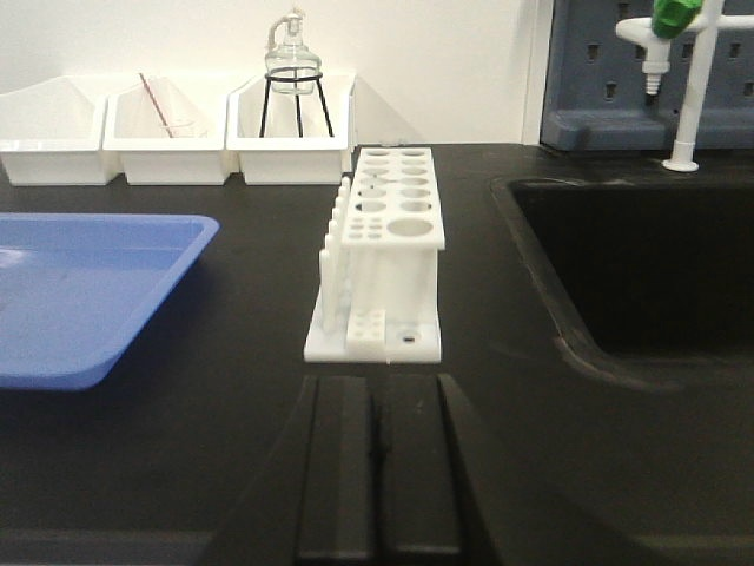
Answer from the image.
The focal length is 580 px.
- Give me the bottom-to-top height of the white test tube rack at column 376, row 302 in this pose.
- Its top is 98 mm up.
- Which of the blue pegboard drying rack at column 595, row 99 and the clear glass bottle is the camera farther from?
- I'd go with the blue pegboard drying rack.
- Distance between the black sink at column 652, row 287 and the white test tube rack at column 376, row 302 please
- About 547 mm apart.
